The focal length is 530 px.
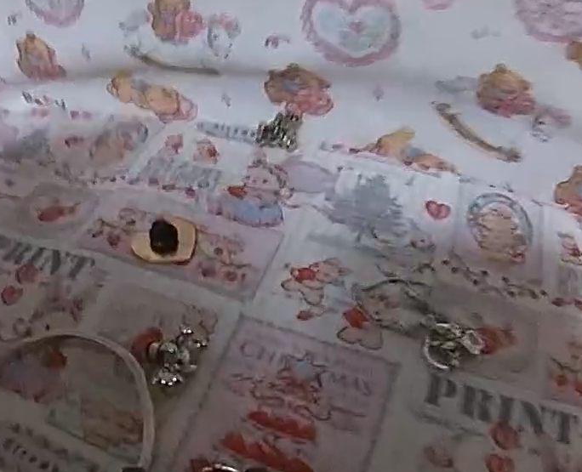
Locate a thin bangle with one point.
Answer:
(66, 425)

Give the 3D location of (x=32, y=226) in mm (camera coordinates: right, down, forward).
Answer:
(-104, -7, 194)

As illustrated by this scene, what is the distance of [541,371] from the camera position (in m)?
0.154

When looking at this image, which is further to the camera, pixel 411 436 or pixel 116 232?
pixel 116 232

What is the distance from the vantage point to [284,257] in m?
0.185

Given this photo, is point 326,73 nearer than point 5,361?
No

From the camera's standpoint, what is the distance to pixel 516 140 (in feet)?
0.638

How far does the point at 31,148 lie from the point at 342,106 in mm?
152

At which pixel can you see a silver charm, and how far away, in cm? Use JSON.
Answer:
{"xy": [175, 360], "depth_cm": 15.4}

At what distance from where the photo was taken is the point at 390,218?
19.8 centimetres

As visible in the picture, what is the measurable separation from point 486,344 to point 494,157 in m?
0.083

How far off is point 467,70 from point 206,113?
0.121 metres

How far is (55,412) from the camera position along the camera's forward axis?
139 millimetres

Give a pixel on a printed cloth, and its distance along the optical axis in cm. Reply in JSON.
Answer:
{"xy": [496, 422], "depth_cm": 14.2}

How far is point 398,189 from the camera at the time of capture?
207 mm

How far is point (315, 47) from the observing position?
7.55 inches

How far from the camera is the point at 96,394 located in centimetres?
14.4

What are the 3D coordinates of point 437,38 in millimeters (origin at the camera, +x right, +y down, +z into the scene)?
(54, -72, 174)

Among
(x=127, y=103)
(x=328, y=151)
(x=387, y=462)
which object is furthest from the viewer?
(x=127, y=103)

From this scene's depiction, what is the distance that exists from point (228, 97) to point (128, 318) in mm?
116
